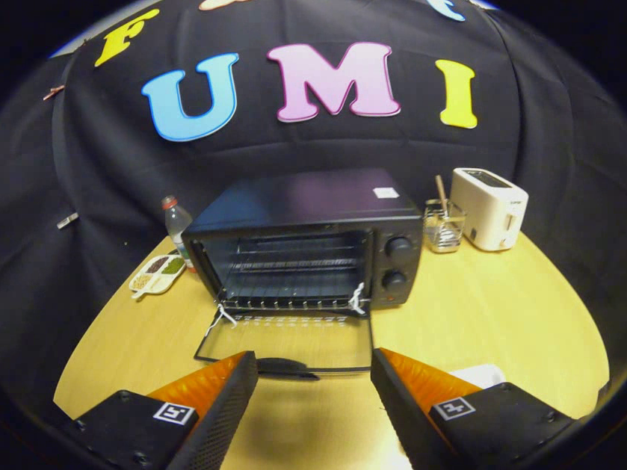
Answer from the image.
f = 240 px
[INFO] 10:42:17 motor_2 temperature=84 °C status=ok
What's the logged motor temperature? The log gives motor_2's temperature as 84 °C.
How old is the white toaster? Can't tell from the photo.
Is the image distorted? Yes, it has a wide fisheye look with dark, curved corners.
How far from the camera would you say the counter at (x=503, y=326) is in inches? 11.1 in
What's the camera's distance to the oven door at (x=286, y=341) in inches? 13.7 in
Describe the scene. A dark toaster oven with its door open sits on a light yellow wooden table, with a bottle and a divided dish to its left and a white toaster and a glass holder to its right. Behind it hangs a black cloth with large colourful letters. Two gripper fingers with orange pads and square markers reach in from the bottom.
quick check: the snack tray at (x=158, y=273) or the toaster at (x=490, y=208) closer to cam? the toaster
